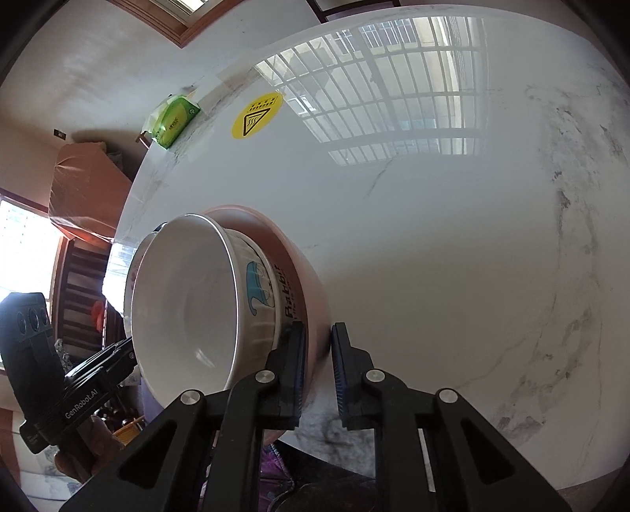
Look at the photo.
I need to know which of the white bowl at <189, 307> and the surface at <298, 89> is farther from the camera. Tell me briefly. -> The surface at <298, 89> is further away.
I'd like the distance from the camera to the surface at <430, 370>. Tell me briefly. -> 0.136 metres.
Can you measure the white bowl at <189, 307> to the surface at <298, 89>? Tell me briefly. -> They're about 0.311 metres apart.
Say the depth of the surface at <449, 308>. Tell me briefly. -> About 0.140 metres from the camera.
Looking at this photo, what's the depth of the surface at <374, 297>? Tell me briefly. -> Somewhere near 0.167 metres.
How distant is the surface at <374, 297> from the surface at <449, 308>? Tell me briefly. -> roughly 0.054 metres
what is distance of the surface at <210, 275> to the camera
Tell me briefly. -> The surface at <210, 275> sits about 0.149 metres away.
